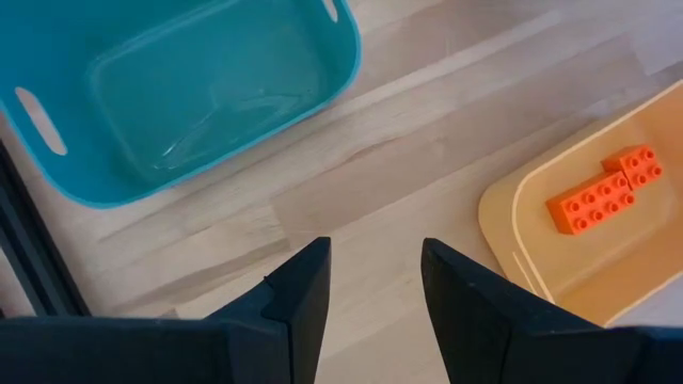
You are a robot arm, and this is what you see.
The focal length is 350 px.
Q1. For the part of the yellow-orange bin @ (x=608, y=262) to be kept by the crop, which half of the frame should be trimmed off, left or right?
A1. left

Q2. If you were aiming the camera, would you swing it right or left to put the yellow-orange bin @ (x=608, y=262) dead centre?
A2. right

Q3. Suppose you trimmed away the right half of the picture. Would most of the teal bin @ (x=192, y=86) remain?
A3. yes

